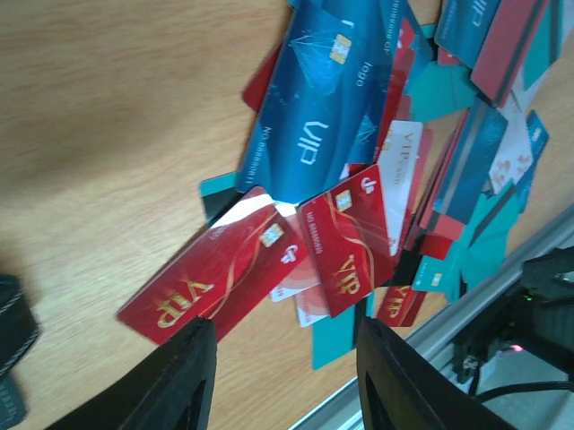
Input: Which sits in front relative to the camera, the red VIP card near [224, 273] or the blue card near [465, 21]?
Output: the red VIP card
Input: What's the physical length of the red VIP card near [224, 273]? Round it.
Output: about 8 centimetres
